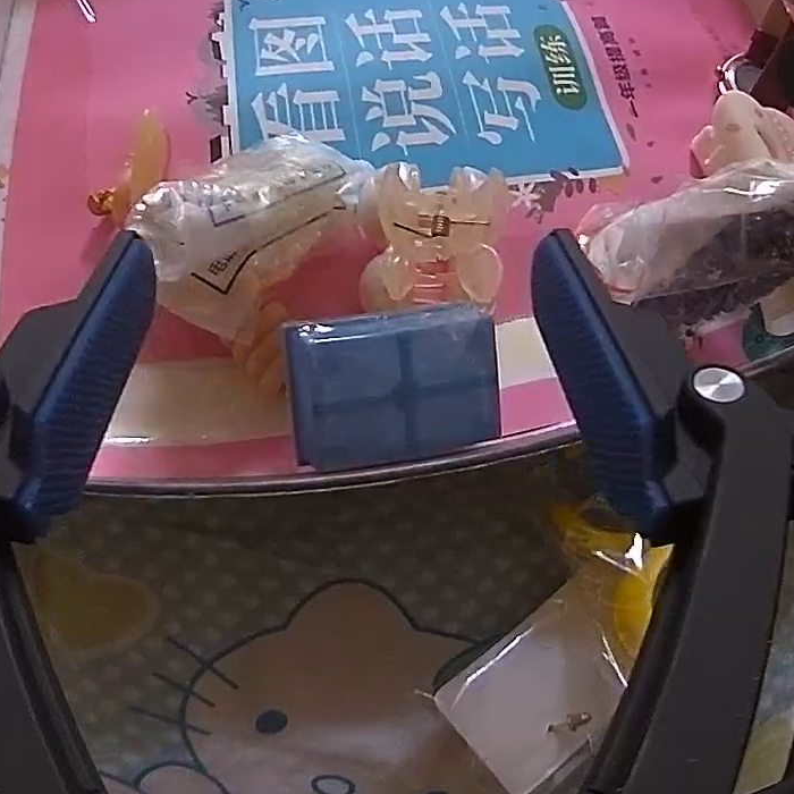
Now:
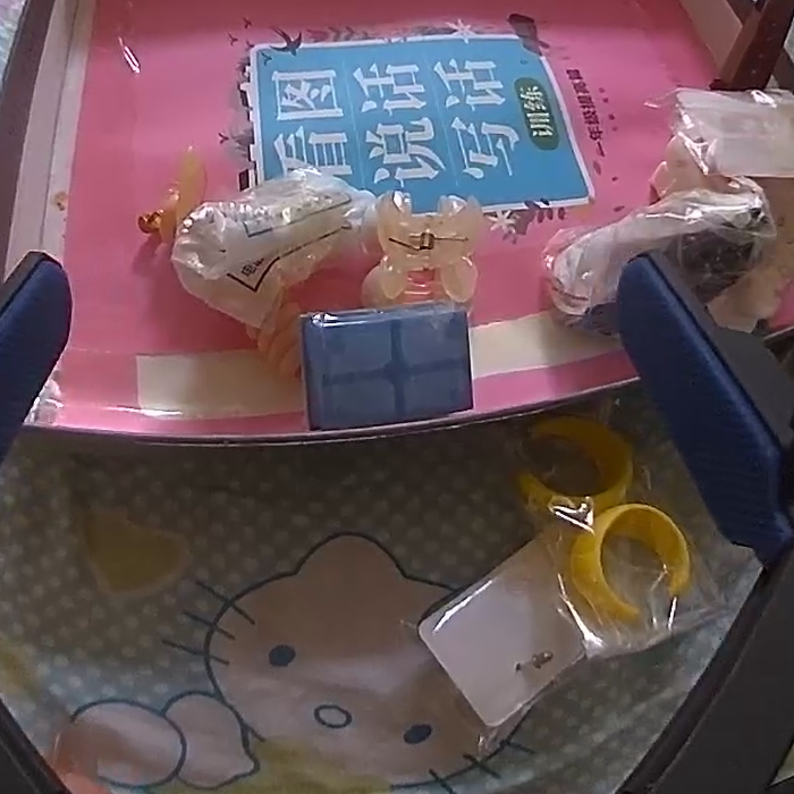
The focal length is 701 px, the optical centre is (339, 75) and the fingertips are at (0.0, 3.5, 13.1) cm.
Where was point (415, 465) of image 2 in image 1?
[427, 496]
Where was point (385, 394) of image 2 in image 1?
[392, 424]
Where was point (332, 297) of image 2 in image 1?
[324, 296]
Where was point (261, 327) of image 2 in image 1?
[236, 337]
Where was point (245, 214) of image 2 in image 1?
[211, 197]
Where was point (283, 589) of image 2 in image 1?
[270, 646]
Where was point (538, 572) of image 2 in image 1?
[575, 622]
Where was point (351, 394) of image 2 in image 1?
[349, 426]
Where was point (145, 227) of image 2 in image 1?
[96, 209]
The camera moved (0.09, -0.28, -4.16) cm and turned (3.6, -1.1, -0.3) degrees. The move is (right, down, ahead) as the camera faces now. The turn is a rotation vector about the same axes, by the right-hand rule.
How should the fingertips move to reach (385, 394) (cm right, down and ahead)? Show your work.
Match in image 1: (392, 424)
Lens distortion: noticeable, but triangulation still works here
Corrected for the turn = (392, 424) rotated by (-3.6, 1.1, 0.3) degrees = (406, 482)
Parallax in y = 482 − 394 = 88 px
Pixels from centre = 482 − 75 = 407 px
Depth = (focal length × move down − pixels from centre × move ahead) / parallax = (701 × (-0.28) − 407 × (-4.16)) / 88 = (-196.28 − (-1693.12)) / 88 = 1496.84 / 88 = 17.0 cm
Right of the camera ≈ 1.2 cm
Down from the camera ≈ 8.3 cm
Offset = (right, down, depth) − fingertips = (1.2, 8.3, 17.0) − (0.0, 3.5, 13.1) = (1.2, 4.8, 3.9) cm
Would closing now pinch that exact spot? no
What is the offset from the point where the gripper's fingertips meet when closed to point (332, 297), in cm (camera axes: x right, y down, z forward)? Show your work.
Match in image 1: (324, 296)
Lens distortion: small
Corrected for the turn = (324, 296) rotated by (-3.6, 1.1, 0.3) degrees = (336, 345)
Parallax in y = 345 − 297 = 48 px
Pixels from centre = 345 − 75 = 270 px
Depth = (focal length × move down − pixels from centre × move ahead) / parallax = (701 × (-0.28) − 270 × (-4.16)) / 48 = (-196.28 − (-1123.2)) / 48 = 926.92 / 48 = 19.3 cm
Right of the camera ≈ -0.2 cm
Down from the camera ≈ 6.3 cm
Offset = (right, down, depth) − fingertips = (-0.2, 6.3, 19.3) − (0.0, 3.5, 13.1) = (-0.2, 2.8, 6.2) cm
Would closing now pinch that exact spot? no
